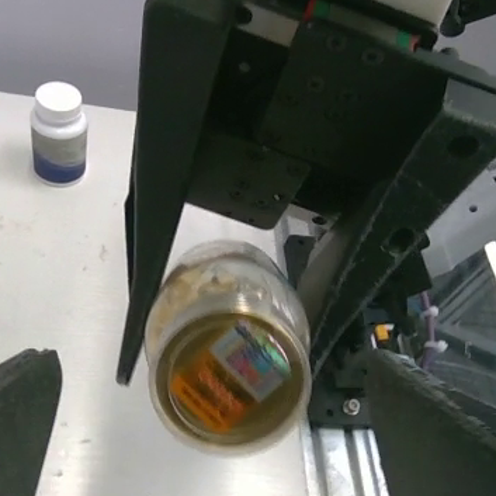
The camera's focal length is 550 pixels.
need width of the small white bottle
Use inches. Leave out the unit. 1.9
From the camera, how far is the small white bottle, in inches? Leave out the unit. 18.4
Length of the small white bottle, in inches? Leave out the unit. 3.7
